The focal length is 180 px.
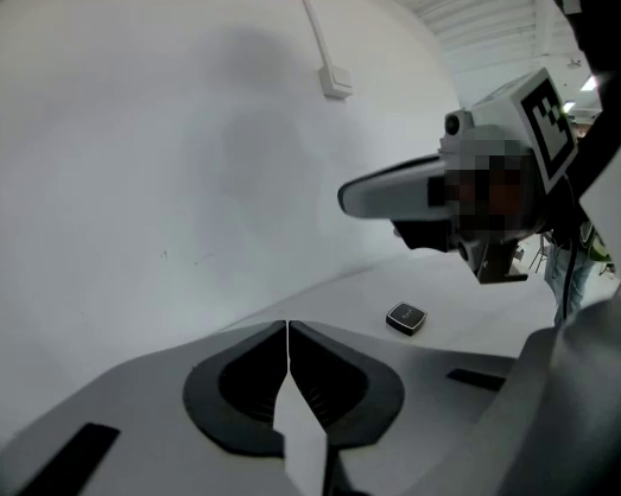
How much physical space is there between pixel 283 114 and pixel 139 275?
0.486m

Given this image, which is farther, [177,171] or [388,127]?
[388,127]

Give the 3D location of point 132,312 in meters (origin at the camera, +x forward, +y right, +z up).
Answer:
(0.269, -0.377, -0.151)

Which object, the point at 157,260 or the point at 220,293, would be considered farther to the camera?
the point at 220,293

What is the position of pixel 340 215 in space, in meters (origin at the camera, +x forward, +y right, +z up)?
(0.524, 0.089, 0.096)

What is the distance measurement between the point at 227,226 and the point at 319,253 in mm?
266

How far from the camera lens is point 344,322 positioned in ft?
1.320

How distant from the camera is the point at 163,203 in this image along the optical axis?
27.0cm

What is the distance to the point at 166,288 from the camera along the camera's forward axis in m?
0.307

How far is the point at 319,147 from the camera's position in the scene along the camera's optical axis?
1.425 ft

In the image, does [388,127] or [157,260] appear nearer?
[157,260]

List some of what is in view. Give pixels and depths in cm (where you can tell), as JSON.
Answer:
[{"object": "small box", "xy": [335, 82], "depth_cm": 36.5}, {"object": "small dark square compact", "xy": [406, 317]}]

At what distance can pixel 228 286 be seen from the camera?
1.260 feet

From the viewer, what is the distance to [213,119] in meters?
0.278

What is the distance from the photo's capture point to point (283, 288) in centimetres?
46.8

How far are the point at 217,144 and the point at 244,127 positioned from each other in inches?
2.75

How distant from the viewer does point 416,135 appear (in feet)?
2.317

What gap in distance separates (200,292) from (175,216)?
17.4 cm
